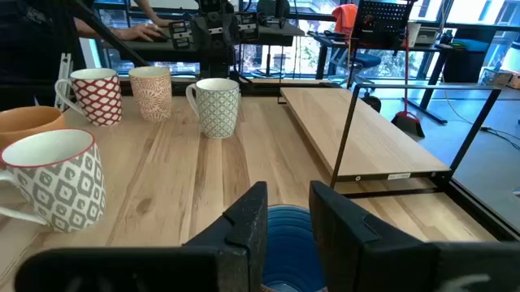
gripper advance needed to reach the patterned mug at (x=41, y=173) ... 14.0 cm
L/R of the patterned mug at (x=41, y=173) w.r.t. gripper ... Left
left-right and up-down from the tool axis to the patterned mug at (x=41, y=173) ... Left: 23.7 cm / down: 6.2 cm
